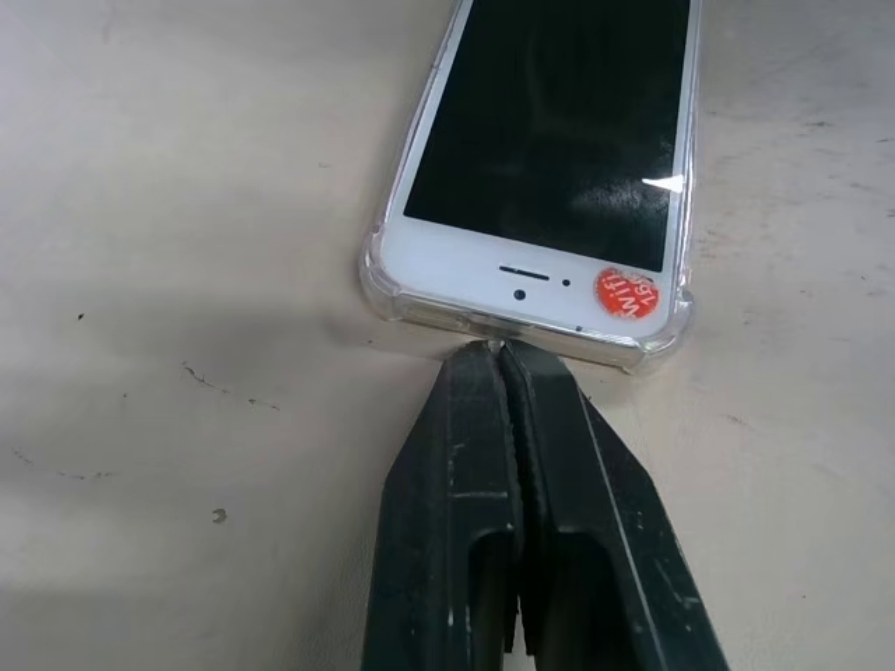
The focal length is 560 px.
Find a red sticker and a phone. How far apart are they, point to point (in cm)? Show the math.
Red sticker: at (629, 294), depth ~ 10.4 cm
Phone: at (536, 217), depth ~ 11.0 cm
Gap across the image ~ 2.3 cm
Depth gap = 11.0 - 10.4 = 0.6 cm
Straight-line distance = sqrt(gap across the image**2 + depth gap**2) = sqrt(2.3**2 + 0.6**2) = 2.4 cm
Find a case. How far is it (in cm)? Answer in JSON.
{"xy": [396, 301], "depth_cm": 10.4}
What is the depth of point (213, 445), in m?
0.094
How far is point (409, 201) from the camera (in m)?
0.111
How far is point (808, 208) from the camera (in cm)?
12.0
